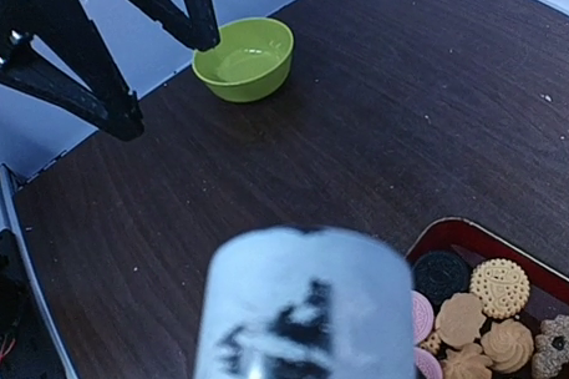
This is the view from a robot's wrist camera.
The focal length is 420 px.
**Question:** quick one: in the image, would the dark red tray seen at 557,294 go down or up to get to the green bowl seen at 238,57?
**Answer:** up

**Question:** For horizontal centring in the photo, must the dark red tray seen at 557,294 travel left or right?
**Answer:** left

**Question:** Is the gripper located right or left of the green bowl seen at 238,57 in the camera view?
**Answer:** right

**Question:** What depth direction, closer to the camera or farther from it, takes the green bowl seen at 238,57 to the dark red tray seen at 557,294?
**Answer:** closer

